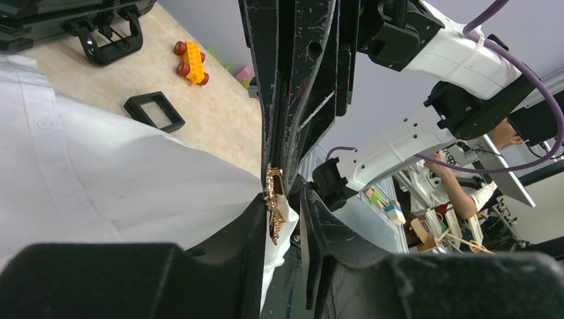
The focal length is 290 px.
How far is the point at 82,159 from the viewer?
0.351 m

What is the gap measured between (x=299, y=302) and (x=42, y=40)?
550 millimetres

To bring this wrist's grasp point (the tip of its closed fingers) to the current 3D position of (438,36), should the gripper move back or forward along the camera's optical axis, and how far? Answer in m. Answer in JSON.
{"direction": "forward", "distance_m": 0.140}

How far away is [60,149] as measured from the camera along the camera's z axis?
1.106 ft

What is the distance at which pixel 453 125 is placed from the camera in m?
0.431

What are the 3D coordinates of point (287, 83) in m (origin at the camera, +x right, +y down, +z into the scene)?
(0.001, -0.043, 0.162)

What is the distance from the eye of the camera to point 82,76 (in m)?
0.417

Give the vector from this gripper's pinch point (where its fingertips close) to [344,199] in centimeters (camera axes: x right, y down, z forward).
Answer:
(11.3, 5.7, 40.9)

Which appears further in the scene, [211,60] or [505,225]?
[505,225]

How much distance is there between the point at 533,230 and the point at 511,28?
475.6 centimetres

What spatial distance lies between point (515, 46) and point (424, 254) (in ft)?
2.912

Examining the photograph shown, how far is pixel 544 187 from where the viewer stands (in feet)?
12.637

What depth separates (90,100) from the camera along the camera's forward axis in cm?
40.5

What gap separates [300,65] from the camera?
15.8cm

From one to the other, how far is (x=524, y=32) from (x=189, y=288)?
2.951ft

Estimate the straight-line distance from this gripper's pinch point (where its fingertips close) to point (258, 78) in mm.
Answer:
69

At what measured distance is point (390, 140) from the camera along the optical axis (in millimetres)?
503

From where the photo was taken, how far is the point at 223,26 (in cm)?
74.5

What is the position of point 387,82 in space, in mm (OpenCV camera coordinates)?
(273, -209, 778)

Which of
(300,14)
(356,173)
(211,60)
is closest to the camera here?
(300,14)

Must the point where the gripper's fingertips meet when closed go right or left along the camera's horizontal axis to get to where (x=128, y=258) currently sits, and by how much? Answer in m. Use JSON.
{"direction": "left", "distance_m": 0.018}

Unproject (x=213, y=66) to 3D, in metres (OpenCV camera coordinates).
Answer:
(-0.178, -0.228, 0.700)

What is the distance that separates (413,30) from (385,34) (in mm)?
37

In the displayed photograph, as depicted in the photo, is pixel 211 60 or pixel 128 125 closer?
pixel 128 125

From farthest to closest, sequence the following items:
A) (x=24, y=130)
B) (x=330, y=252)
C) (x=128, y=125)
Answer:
(x=128, y=125) > (x=24, y=130) > (x=330, y=252)

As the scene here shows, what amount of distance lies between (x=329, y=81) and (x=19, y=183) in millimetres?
330

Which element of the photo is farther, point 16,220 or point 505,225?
point 505,225
